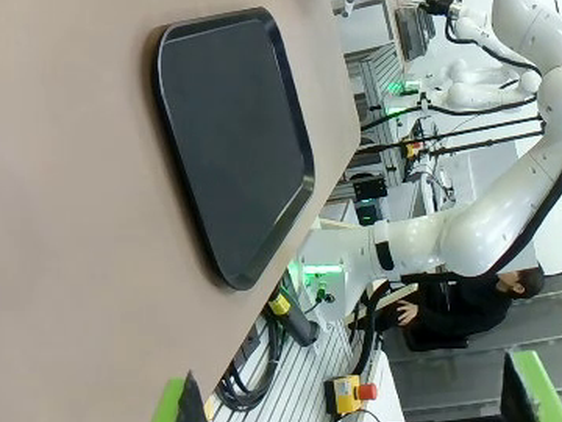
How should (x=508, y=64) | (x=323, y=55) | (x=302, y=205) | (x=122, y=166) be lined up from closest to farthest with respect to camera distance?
(x=122, y=166)
(x=302, y=205)
(x=323, y=55)
(x=508, y=64)

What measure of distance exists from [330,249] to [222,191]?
56.7 centimetres

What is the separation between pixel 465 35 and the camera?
2299mm

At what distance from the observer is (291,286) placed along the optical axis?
102.9 centimetres

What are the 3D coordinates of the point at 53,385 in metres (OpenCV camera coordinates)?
(-0.142, 0.107, 0.320)

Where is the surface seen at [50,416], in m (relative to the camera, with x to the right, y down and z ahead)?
(-0.143, 0.125, 0.312)

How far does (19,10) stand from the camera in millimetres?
327

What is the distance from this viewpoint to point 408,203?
9.843 ft

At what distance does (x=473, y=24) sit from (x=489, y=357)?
2.643 meters

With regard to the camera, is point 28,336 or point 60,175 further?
point 60,175

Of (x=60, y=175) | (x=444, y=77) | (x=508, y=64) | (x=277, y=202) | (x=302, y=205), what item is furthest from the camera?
(x=444, y=77)

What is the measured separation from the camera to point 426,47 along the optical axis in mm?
2660

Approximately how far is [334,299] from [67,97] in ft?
2.719

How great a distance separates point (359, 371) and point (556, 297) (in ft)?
11.912

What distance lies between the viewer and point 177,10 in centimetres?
52.1

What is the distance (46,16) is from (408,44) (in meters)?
2.313

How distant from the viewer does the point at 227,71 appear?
0.604 metres

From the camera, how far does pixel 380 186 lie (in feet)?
9.361

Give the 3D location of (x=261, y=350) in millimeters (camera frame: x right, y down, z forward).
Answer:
(-35, 229, 915)

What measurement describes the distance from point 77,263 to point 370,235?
79.4 centimetres

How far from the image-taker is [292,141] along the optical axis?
0.770 metres

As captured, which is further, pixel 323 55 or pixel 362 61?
pixel 362 61

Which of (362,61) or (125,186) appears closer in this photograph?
(125,186)
